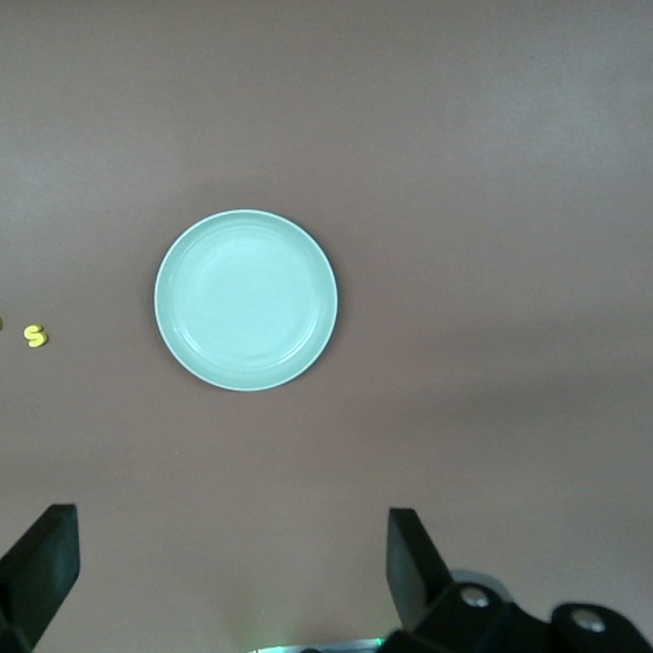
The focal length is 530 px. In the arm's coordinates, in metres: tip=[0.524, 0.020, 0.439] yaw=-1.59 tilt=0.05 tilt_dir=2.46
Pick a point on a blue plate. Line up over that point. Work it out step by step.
Blue plate: pixel (246, 298)
Where the gripper would land: (271, 320)
Gap right in the picture ~ -0.027 m
Gap up in the picture ~ 0.024 m
Picture right, in the arm's axes = (cos(yaw), sin(yaw)) = (cos(-1.59), sin(-1.59)) = (-0.019, -1.000)
Picture up, in the arm's axes = (-sin(yaw), cos(yaw)) = (1.000, -0.019)
Move = gap right * picture right + gap up * picture up = -0.027 * (-0.019, -1.000) + 0.024 * (1.000, -0.019) = (0.025, 0.027) m
Goal = tip + move = (0.524, 0.020) + (0.025, 0.027) = (0.549, 0.047) m
Length of the move = sqrt(0.025**2 + 0.027**2) = 0.037 m
Lined up before the move (within 0.02 m)? 0.037 >= 0.02, so no
